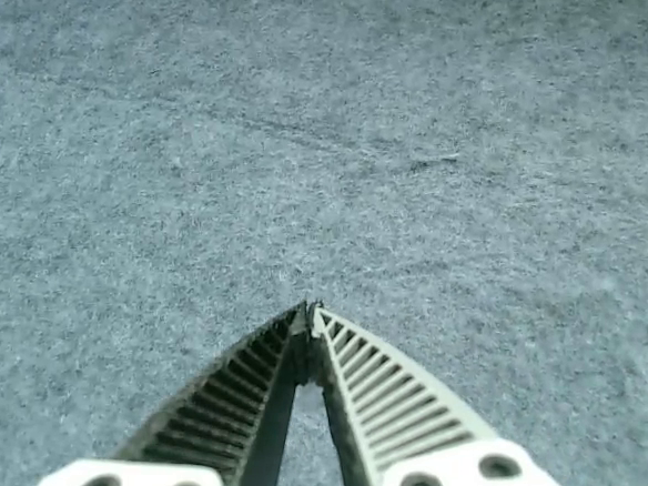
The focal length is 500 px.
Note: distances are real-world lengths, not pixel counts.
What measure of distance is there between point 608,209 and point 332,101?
0.427 ft

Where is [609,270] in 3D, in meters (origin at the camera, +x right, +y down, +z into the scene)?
(0.108, 0.010, 0.188)

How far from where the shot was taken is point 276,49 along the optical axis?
26.3 centimetres

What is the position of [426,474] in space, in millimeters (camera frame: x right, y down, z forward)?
(15, 34, 74)

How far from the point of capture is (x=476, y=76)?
9.29 inches

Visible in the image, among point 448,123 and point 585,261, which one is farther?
point 448,123

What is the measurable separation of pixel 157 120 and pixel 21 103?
81 millimetres

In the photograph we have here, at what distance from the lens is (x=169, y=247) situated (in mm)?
221

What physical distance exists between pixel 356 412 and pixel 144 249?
0.516ft

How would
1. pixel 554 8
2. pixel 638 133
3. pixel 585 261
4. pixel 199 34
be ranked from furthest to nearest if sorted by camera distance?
1. pixel 199 34
2. pixel 554 8
3. pixel 638 133
4. pixel 585 261

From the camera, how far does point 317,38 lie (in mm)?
262

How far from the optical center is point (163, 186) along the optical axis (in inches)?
9.28

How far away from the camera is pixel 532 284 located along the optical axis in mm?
190

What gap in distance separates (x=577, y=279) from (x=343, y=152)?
111mm

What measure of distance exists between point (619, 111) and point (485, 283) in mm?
102

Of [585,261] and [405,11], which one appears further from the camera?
[405,11]

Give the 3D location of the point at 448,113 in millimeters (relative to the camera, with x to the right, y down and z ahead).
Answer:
(57, -59, 229)

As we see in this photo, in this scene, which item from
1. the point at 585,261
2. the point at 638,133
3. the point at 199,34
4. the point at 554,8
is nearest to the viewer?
the point at 585,261

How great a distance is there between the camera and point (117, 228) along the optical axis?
23.0cm

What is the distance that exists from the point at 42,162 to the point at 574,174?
0.247 m

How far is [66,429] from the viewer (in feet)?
0.634

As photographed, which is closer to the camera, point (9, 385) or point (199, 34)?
point (9, 385)

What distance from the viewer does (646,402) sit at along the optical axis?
0.167 meters
